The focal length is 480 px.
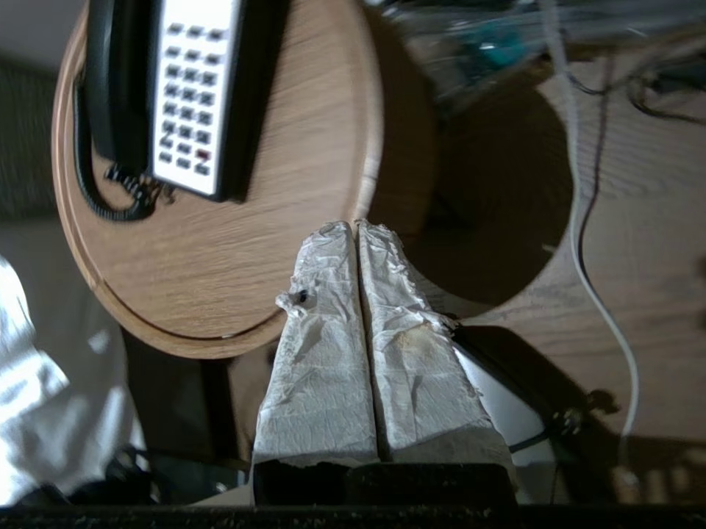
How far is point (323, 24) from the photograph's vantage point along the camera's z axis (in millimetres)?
353

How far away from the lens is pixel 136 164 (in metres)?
0.409

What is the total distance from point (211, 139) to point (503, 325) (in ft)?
2.197

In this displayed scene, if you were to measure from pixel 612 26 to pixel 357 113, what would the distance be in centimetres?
60.2

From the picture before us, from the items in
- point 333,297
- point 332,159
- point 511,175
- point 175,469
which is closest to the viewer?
point 333,297

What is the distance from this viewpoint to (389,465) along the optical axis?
0.069m

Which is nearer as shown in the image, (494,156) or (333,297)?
(333,297)

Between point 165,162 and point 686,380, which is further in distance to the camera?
point 686,380

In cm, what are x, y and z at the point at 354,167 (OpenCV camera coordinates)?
(0.0, -7.3, 35.8)

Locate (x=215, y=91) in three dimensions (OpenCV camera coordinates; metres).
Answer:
(-0.107, -0.134, 0.356)

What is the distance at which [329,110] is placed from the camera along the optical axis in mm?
362

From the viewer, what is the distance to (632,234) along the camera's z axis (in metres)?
0.763

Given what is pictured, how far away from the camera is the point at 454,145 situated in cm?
90.2

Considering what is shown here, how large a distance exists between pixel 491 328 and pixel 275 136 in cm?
63.2

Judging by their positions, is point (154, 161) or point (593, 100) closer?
point (154, 161)

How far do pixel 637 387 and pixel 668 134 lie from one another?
393 millimetres

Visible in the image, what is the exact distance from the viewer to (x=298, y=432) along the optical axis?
0.074 metres

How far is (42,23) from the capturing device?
68.5 centimetres

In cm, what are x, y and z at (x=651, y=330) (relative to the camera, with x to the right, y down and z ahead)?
(46.6, 10.4, 77.5)

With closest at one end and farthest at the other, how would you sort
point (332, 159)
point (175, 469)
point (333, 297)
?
point (333, 297) → point (332, 159) → point (175, 469)

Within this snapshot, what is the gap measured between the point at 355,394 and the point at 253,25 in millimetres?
339

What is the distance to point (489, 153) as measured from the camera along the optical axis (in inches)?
34.32

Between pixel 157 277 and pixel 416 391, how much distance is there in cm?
45.2
